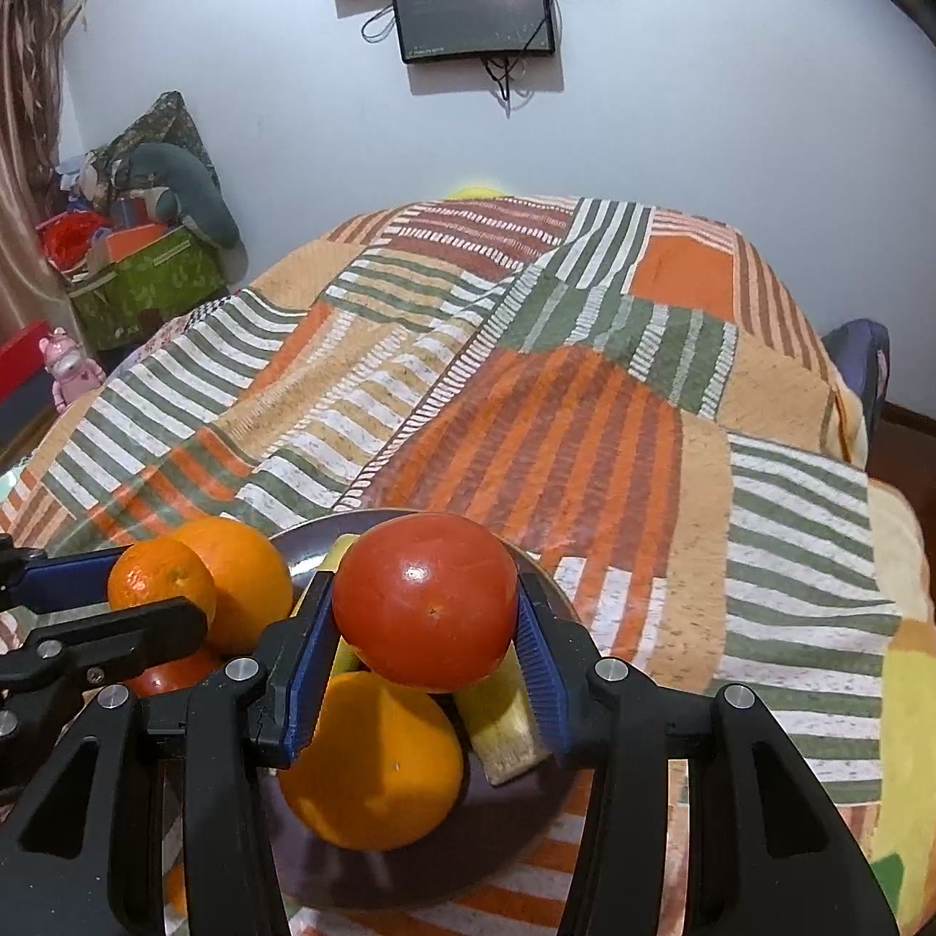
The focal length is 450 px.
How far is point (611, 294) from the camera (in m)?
0.370
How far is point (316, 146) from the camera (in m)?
1.056
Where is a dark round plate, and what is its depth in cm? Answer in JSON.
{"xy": [492, 824], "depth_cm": 12.1}
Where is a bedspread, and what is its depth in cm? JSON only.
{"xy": [605, 381], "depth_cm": 30.2}
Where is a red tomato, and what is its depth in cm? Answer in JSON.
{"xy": [425, 590], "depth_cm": 8.8}
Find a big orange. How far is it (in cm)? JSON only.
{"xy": [248, 570], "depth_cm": 16.3}
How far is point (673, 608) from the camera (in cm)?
17.2
